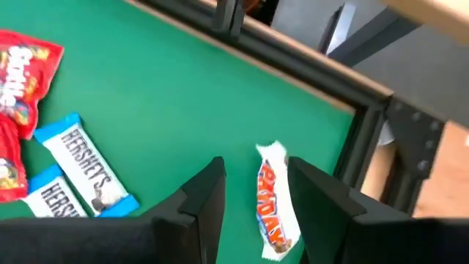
Give me the fingertip distance to the red packet at [13, 183]. Answer in millimetres.
191mm.
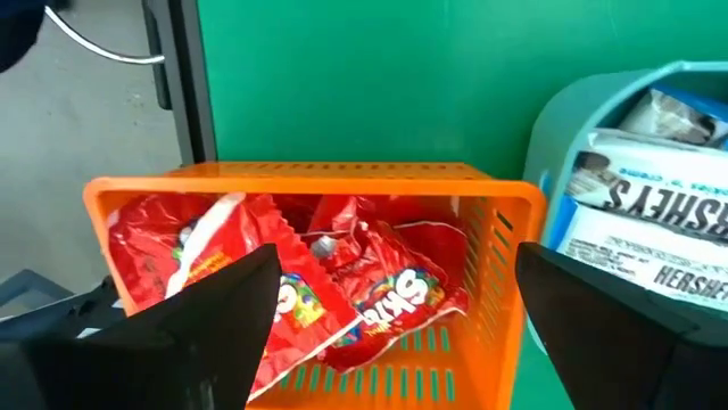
Give me the fingertip distance to the orange tray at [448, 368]. Answer in millimetres.
94mm.
